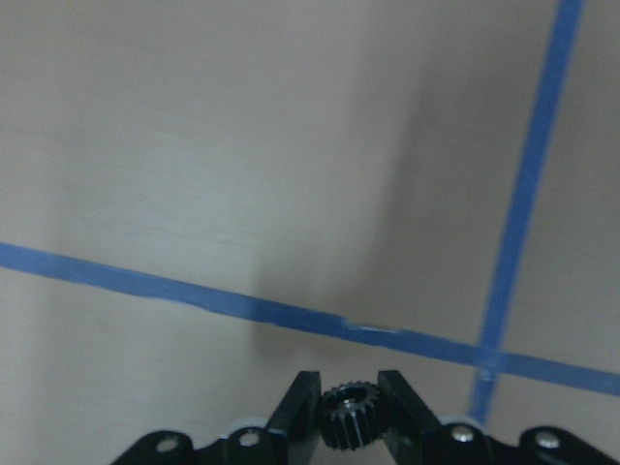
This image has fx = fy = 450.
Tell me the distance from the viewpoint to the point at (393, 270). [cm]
19.0 cm
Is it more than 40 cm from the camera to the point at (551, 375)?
no
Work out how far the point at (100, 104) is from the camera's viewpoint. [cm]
17.6 cm
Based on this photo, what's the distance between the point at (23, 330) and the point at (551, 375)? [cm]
22.9 cm
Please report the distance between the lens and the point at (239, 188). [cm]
18.3 cm
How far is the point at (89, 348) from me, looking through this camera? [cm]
19.0 cm
